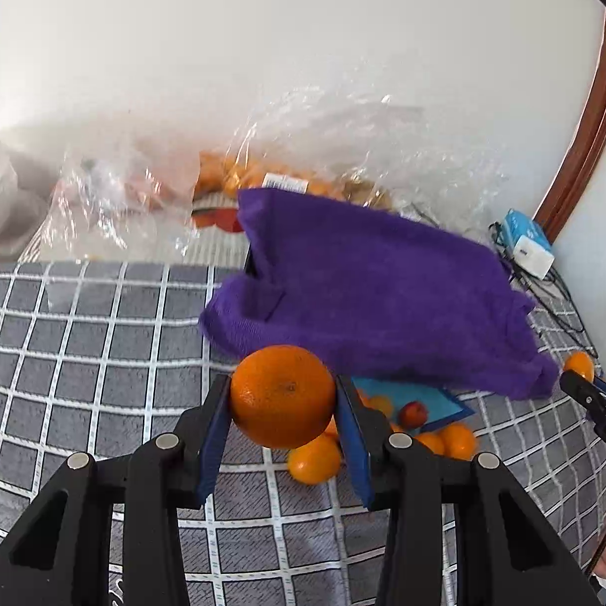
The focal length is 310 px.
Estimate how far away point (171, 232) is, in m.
0.273
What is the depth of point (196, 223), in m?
0.336
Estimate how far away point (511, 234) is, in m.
0.459
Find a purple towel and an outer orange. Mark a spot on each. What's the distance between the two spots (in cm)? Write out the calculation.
Purple towel: pixel (385, 295), depth: about 29.6 cm
Outer orange: pixel (280, 389), depth: about 10.0 cm
Difference across the image: about 11.1 cm
Depth difference = 29.6 - 10.0 = 19.6 cm
Distance = sqrt(difference across the image^2 + depth difference^2) = sqrt(11.1^2 + 19.6^2) = 22.5 cm
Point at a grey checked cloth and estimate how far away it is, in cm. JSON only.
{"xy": [98, 367], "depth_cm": 19.3}
